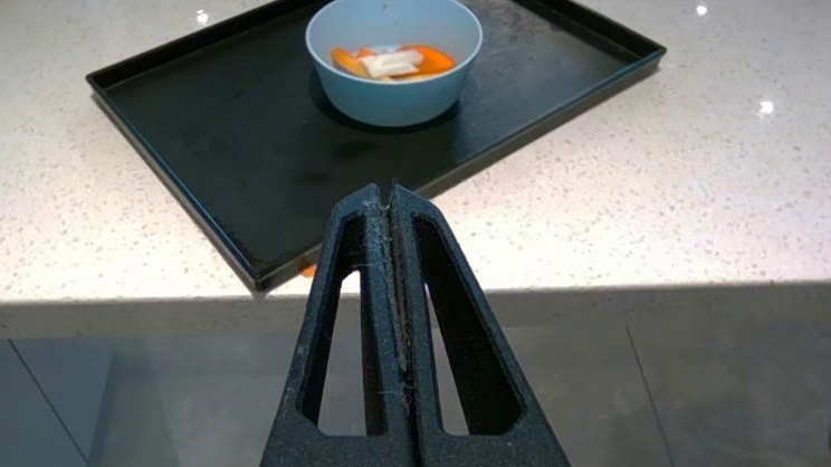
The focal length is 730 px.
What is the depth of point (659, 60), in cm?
56.7
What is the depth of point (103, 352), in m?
1.19
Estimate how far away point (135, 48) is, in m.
0.60
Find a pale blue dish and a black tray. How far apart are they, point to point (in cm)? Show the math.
Pale blue dish: pixel (379, 18), depth ≈ 55.6 cm
Black tray: pixel (215, 102), depth ≈ 54.0 cm
Offset in the image plane ≈ 13.9 cm
Depth offset = 55.6 - 54.0 = 1.6 cm
Straight-line distance = √(offset in the image plane² + depth offset²) = √(13.9² + 1.6²) = 14.0 cm
